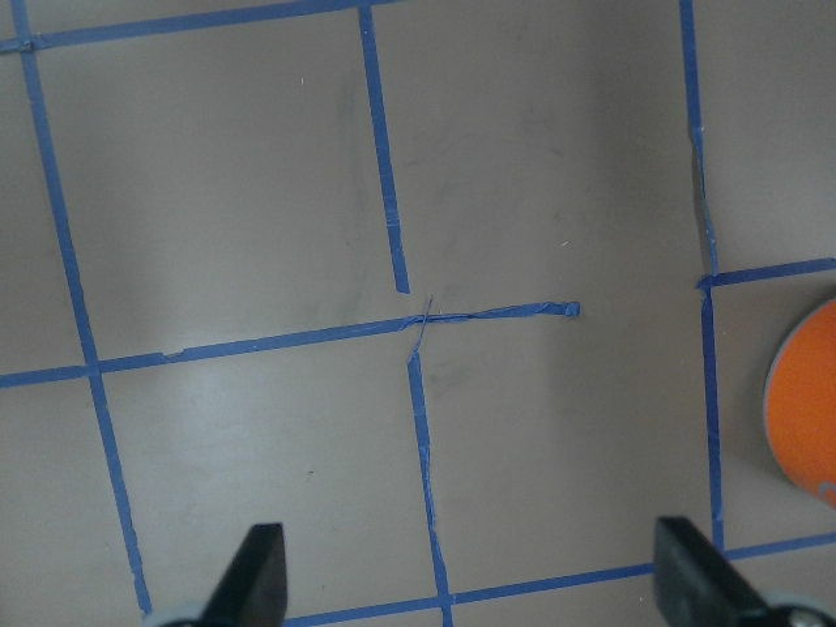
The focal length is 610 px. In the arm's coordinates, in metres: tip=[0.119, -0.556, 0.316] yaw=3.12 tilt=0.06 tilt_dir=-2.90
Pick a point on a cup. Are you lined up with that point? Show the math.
Cup: at (813, 412)
Spot straight below the gripper: (416, 354)
Error right in the picture: about 0.278 m
Error up in the picture: about -0.042 m
Picture right, in the arm's axes = (cos(yaw), sin(yaw)) = (cos(3.12), sin(3.12)) = (-1.000, 0.022)
Picture up, in the arm's axes = (-sin(yaw), cos(yaw)) = (-0.022, -1.000)
Move = error right * picture right + error up * picture up = 0.278 * (-1.000, 0.022) + (-0.042) * (-0.022, -1.000) = (-0.277, 0.048) m
Target = tip + move = (0.119, -0.556) + (-0.277, 0.048) = (-0.158, -0.508) m
Distance to move = sqrt((-0.277)^2 + 0.048^2) = 0.281 m
Lined up (within 0.02 m)? 0.281 >= 0.02, so no
